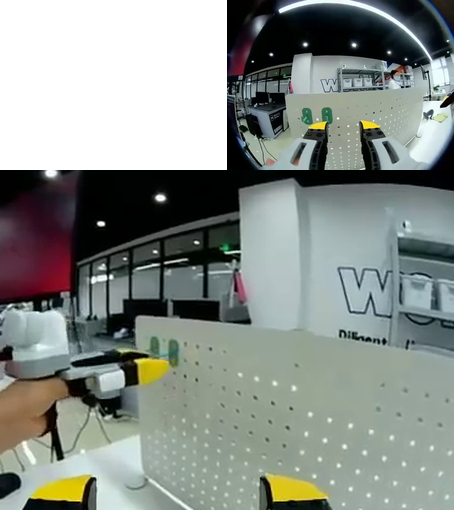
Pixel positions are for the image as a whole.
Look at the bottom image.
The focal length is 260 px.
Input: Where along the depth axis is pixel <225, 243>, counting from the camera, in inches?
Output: Around 149.1 inches.
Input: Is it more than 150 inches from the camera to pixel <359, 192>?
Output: No.
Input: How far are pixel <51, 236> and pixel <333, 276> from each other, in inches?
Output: Around 100.1 inches.
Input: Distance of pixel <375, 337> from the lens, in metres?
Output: Around 2.278 metres.
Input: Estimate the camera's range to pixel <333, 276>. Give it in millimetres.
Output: Around 2479 millimetres.
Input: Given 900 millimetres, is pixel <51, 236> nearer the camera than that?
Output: Yes.
